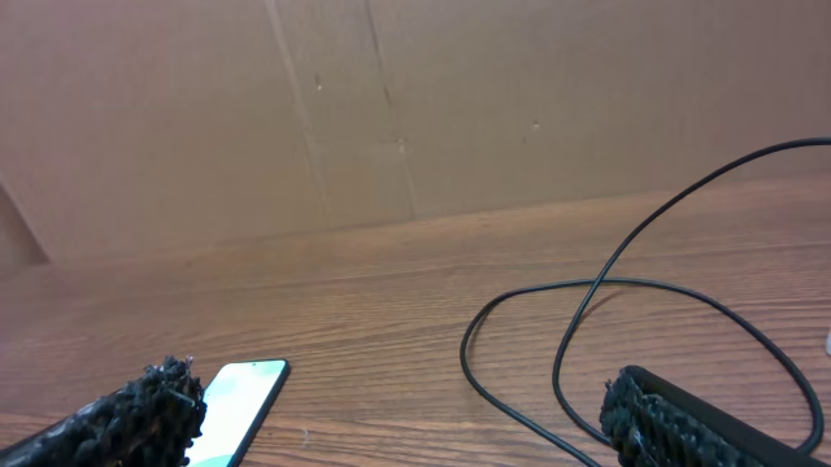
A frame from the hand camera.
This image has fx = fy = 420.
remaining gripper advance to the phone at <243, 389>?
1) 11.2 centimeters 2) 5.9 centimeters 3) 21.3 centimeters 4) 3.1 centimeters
3)
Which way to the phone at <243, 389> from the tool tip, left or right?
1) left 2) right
1)
